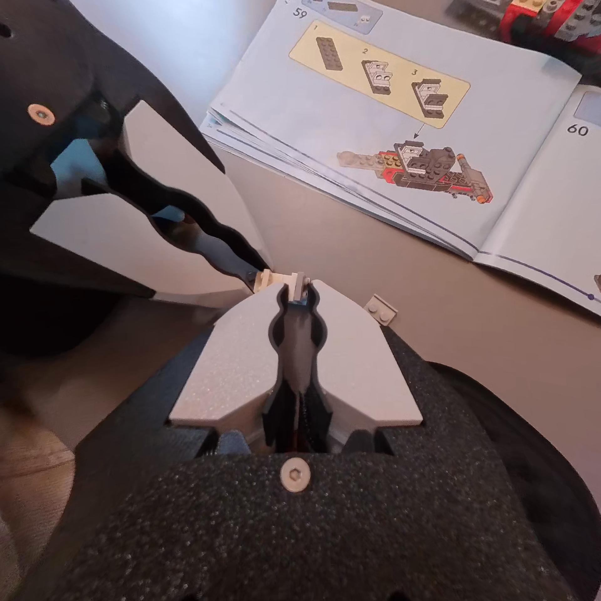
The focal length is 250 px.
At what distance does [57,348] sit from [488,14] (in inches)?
13.58

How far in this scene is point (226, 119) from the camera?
173 mm

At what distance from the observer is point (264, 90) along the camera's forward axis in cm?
17.3

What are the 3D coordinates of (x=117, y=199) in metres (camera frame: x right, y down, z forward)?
(-0.069, -0.038, 0.095)

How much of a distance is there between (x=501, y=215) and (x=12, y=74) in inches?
8.42

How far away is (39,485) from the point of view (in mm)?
138

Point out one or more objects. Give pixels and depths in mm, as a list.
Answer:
- thin grey plate (299,289): 140 mm
- partly built model (536,19): 147 mm
- table (325,234): 155 mm

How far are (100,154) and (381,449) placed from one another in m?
0.151

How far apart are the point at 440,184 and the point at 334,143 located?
70mm

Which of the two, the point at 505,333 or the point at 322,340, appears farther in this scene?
the point at 505,333

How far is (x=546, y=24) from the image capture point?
14.6 cm

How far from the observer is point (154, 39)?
189 millimetres

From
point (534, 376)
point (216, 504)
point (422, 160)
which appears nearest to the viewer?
point (216, 504)

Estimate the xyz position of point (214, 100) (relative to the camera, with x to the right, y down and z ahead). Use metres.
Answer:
(-0.060, -0.139, 0.175)

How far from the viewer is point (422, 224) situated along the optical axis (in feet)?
0.483

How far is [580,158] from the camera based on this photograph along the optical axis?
144 mm

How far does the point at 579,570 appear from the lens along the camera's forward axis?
10.4 centimetres

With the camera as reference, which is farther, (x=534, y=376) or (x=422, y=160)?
(x=422, y=160)
